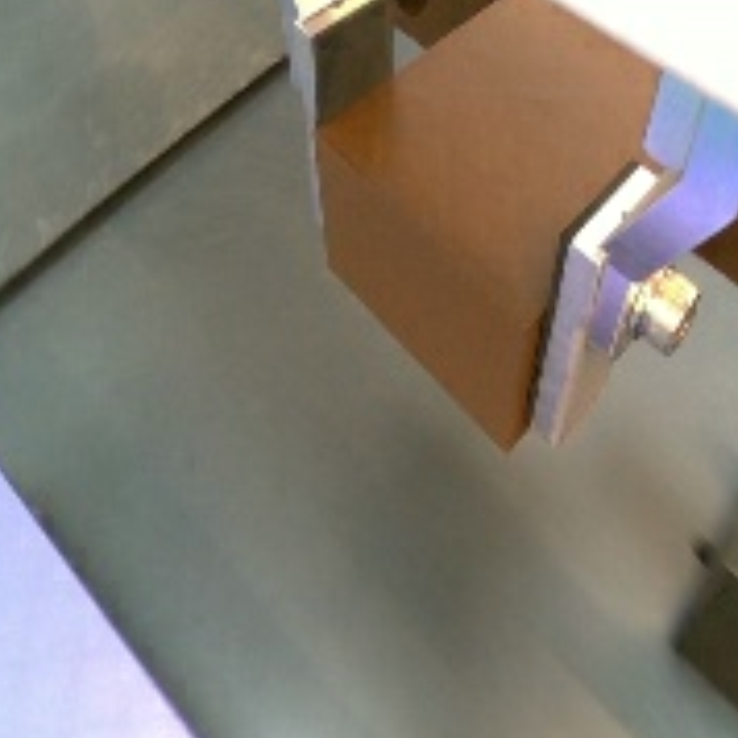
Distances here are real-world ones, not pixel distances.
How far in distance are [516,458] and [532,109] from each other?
0.381ft

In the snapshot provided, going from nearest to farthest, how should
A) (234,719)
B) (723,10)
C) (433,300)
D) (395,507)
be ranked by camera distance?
(723,10)
(433,300)
(234,719)
(395,507)

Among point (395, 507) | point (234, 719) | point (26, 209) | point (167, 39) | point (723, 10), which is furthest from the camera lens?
point (167, 39)

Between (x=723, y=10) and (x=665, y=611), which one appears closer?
(x=723, y=10)

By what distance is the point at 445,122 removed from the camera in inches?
6.12

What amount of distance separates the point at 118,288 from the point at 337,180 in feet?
0.559

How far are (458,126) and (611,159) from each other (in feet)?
0.117

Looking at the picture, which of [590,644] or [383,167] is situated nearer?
[383,167]

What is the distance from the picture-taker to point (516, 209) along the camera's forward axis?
139 mm

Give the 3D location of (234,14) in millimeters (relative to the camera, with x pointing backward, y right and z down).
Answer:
(-336, -67, -133)

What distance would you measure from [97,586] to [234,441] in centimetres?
6.2

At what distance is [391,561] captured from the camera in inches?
9.04

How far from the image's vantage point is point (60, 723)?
0.516ft

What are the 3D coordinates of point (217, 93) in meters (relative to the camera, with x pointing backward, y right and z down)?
(-0.333, -0.075, -0.102)

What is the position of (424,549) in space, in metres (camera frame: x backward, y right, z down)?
(-0.231, 0.020, 0.049)

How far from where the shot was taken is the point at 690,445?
245mm

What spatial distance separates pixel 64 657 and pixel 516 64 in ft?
0.527

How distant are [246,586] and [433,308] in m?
0.121

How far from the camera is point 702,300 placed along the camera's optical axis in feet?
0.908

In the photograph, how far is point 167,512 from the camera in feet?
0.796

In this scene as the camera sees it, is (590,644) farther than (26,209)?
No

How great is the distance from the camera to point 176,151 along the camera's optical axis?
33.2 cm

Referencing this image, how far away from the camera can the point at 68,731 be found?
6.16 inches
